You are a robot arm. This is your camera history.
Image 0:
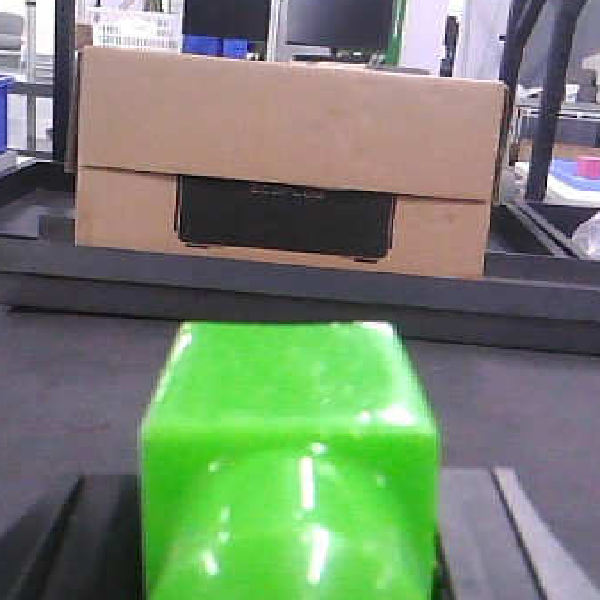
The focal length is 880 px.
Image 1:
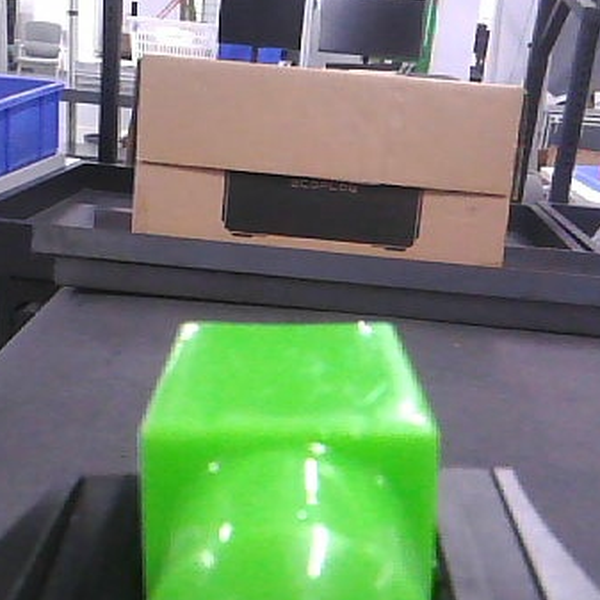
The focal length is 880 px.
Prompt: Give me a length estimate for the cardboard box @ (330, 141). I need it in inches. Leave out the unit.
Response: 17.4

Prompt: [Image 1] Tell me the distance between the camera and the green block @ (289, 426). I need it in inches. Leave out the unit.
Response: 3.5

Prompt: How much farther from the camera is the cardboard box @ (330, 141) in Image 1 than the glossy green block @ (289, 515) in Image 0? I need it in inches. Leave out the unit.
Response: 36.9

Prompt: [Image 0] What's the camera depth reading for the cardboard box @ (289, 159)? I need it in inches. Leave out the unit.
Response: 36.9

